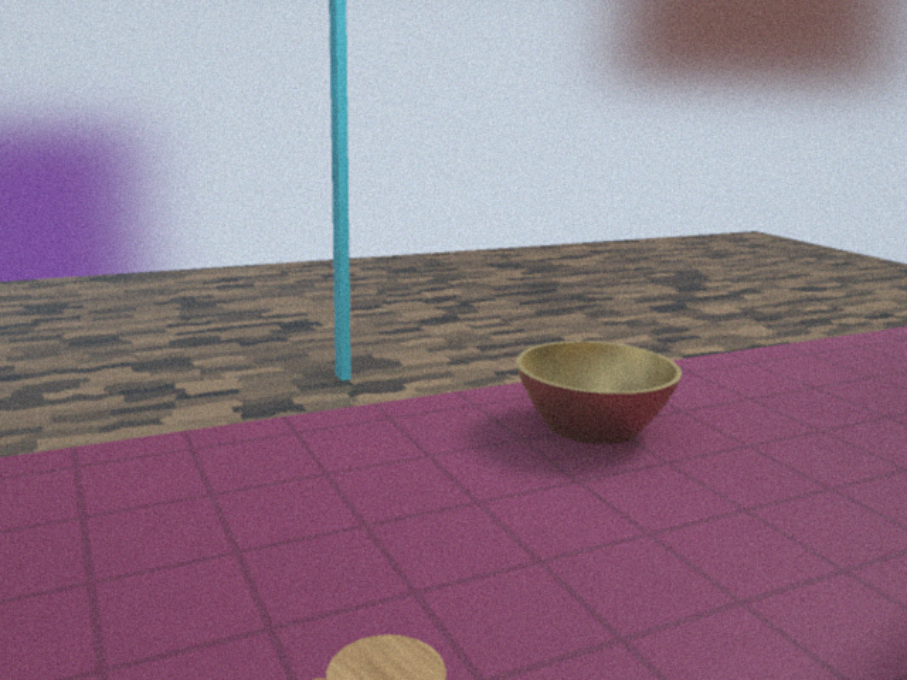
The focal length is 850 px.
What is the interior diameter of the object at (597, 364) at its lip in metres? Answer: ~0.08 m
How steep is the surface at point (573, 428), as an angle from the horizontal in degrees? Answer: ~56°
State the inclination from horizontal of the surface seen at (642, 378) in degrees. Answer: ~62°
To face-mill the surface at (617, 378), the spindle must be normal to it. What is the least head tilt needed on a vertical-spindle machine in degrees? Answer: ~60°
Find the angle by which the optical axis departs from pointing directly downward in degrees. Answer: ~73°
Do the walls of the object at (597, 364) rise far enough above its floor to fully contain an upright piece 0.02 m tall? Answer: Yes
